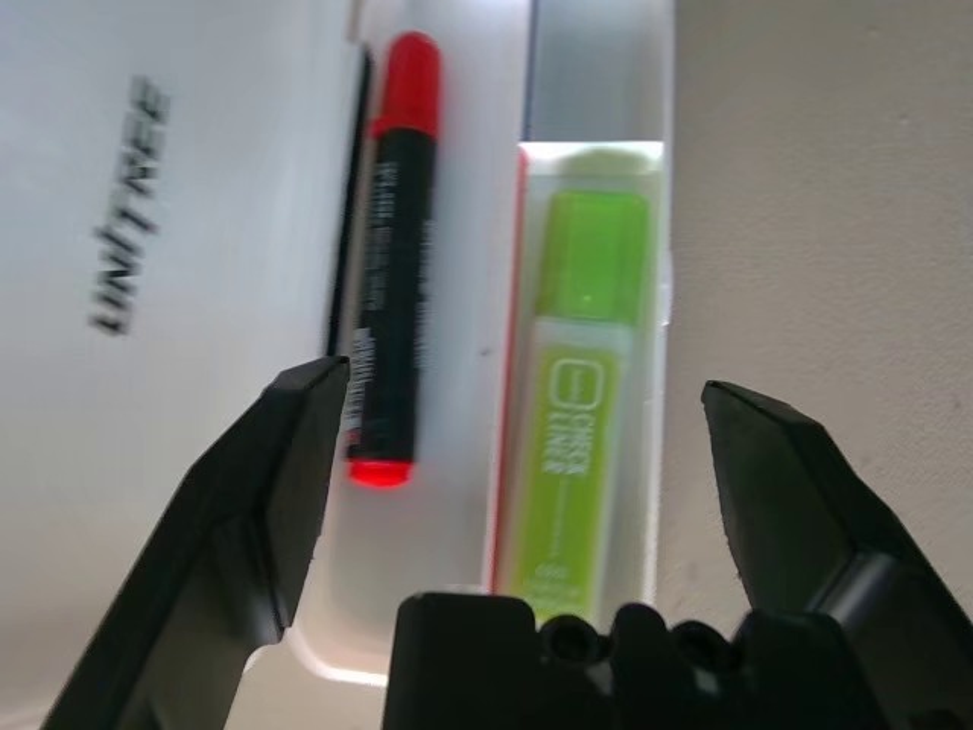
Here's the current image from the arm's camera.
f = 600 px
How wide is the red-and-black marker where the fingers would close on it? 1.5 cm, roughly.
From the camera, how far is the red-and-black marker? The depth is 15.6 cm.
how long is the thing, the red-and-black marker Around 12.8 cm long.
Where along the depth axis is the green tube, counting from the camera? 14.3 cm or so.
